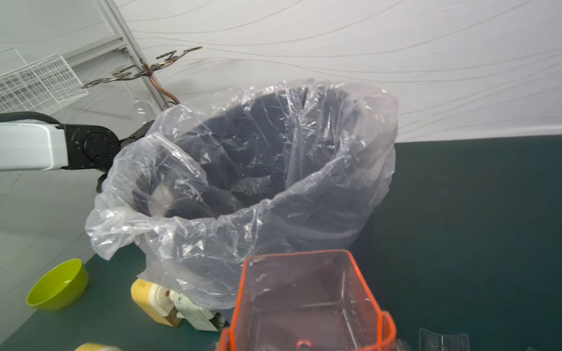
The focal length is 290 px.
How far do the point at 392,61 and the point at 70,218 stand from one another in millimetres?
870

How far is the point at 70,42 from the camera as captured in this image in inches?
30.42

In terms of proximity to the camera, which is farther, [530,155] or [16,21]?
[16,21]

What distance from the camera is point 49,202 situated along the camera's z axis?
750 mm

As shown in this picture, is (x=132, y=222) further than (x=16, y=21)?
No

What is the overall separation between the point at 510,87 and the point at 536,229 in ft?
0.974

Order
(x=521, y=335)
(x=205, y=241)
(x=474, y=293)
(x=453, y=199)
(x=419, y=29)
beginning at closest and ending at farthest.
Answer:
(x=205, y=241) < (x=521, y=335) < (x=474, y=293) < (x=453, y=199) < (x=419, y=29)

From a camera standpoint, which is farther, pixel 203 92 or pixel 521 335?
pixel 203 92

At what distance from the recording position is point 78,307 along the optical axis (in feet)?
2.076

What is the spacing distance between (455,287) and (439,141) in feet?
1.228

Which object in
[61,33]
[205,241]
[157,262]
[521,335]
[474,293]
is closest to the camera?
[205,241]

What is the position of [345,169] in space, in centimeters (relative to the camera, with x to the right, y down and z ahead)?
(4.6, -0.3, 19.7)

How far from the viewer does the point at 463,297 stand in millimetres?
366

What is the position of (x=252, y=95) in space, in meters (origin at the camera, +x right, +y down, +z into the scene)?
(-0.033, -0.089, 0.358)

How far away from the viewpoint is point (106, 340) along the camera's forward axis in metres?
0.533

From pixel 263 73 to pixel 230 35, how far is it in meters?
0.111

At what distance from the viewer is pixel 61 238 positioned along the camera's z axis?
0.768 meters

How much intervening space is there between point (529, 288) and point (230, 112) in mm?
441

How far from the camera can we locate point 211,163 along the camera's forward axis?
0.358 metres

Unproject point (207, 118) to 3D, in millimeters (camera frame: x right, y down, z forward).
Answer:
(-85, -62, 356)

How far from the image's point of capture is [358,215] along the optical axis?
0.739 ft

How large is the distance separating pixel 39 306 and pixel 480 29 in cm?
102.4

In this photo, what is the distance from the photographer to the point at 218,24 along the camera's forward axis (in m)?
0.745
